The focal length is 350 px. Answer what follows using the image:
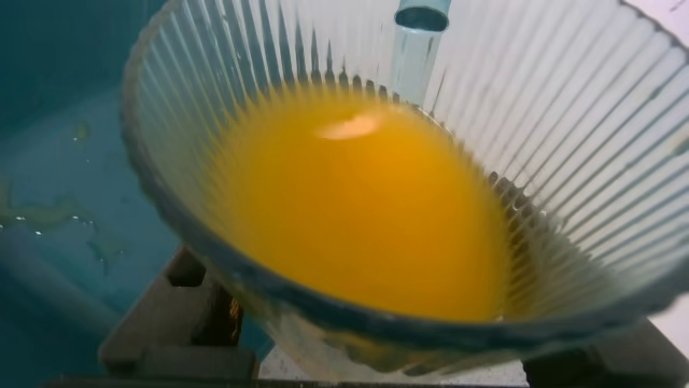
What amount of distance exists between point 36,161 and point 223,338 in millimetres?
216

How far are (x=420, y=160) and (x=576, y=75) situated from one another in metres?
0.059

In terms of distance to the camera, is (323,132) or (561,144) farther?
(323,132)

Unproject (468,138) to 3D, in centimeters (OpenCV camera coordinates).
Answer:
(5.2, -2.4, 14.4)

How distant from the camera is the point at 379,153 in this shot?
0.469 feet

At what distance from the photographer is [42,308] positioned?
185mm

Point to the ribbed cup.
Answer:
(431, 161)

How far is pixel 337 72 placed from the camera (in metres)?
0.141

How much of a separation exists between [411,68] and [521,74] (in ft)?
0.136

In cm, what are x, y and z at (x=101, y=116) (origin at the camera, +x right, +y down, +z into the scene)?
(-16.4, -5.5, 23.6)

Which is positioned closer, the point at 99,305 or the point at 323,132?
the point at 323,132

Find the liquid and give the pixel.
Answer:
(356,205)

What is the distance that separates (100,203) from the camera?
0.728 feet

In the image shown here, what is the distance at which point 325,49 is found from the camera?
0.439ft

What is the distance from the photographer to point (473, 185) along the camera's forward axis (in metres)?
0.140

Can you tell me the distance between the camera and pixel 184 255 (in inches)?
3.32

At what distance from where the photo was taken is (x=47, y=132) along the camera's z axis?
0.218m

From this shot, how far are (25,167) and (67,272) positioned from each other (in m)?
0.070

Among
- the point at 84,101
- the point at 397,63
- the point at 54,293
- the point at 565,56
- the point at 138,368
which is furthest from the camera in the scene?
the point at 84,101
